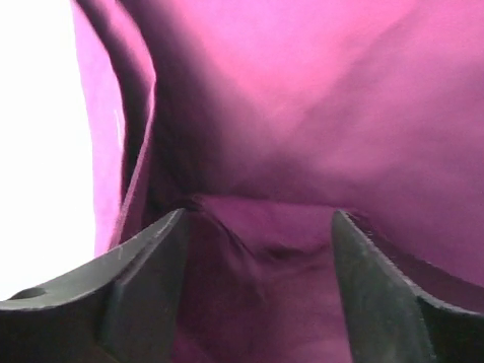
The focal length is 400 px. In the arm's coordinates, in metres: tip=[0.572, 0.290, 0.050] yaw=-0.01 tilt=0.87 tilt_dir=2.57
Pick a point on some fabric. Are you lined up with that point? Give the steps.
Fabric: at (285, 71)
Going straight down, the gripper lands at: (308, 189)
Gap right in the picture: about -0.011 m
Gap up in the picture: about 0.048 m
Picture right, in the arm's axes = (cos(yaw), sin(yaw)) = (cos(-0.01), sin(-0.01)) = (1.000, -0.010)
Picture up, in the arm's axes = (-sin(yaw), cos(yaw)) = (0.010, 1.000)
Move = gap right * picture right + gap up * picture up = -0.011 * (1.000, -0.010) + 0.048 * (0.010, 1.000) = (-0.011, 0.048) m
Goal = tip + move = (0.572, 0.290) + (-0.011, 0.048) = (0.561, 0.338) m
Length of the move = sqrt((-0.011)^2 + 0.048^2) = 0.049 m
Lined up (within 0.02 m)? 0.049 >= 0.02, so no
